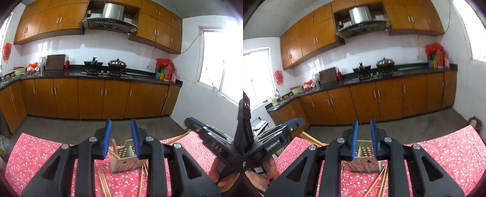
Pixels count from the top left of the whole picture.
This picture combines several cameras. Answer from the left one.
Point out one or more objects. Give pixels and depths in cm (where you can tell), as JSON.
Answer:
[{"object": "chopstick", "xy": [114, 145]}, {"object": "pale green perforated holder", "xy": [129, 161], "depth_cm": 23.2}]

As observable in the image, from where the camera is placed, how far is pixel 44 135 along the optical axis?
0.919m

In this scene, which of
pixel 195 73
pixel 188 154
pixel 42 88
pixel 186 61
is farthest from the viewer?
pixel 186 61

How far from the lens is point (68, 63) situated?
1.424 m

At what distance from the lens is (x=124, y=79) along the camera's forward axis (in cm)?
131.7

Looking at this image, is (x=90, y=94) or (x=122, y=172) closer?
(x=122, y=172)

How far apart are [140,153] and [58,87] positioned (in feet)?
4.558

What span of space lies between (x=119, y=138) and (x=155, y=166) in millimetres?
1297

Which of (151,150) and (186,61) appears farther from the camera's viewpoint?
(186,61)

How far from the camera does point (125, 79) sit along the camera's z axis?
1323 millimetres

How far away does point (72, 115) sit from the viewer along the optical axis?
4.404 feet

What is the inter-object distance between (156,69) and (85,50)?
5.077 feet

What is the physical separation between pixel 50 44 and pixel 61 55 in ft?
1.391

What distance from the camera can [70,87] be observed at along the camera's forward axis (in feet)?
3.799

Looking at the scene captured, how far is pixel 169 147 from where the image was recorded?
67mm

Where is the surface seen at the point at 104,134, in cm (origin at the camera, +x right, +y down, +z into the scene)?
(-1.6, 3.5, 8.6)

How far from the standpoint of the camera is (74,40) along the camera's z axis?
133.5cm

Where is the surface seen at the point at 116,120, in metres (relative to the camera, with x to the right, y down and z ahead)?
(-0.090, 0.379, 1.640)
